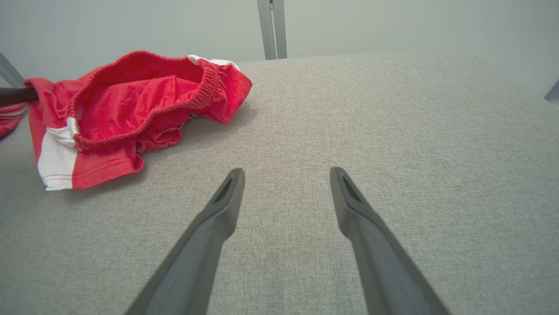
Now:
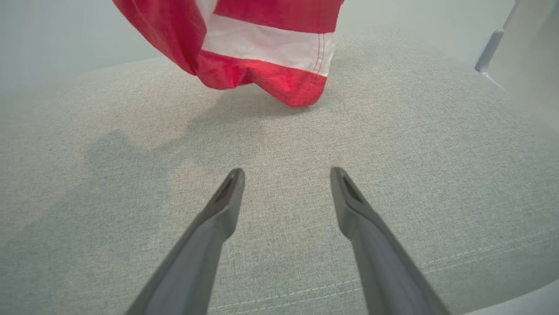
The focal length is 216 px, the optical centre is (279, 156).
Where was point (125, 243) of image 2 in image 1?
hidden
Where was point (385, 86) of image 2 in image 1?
[468, 127]
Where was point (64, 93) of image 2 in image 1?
hidden
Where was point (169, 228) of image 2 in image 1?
[223, 268]
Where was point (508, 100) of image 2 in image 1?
out of view
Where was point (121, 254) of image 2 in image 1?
hidden
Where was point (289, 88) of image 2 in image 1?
moved
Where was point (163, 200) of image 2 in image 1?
hidden
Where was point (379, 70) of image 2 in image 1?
[459, 106]
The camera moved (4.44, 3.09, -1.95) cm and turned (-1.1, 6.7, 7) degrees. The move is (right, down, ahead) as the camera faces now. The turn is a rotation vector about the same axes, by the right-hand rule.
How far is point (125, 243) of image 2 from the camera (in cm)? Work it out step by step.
Same point in image 1: hidden, so can't triangulate
Estimated depth ~ 19.2 cm
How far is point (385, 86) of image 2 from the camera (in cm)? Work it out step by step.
Same point in image 1: (468, 127)
Lens distortion: too large to triangulate
Estimated depth ~ 29.9 cm
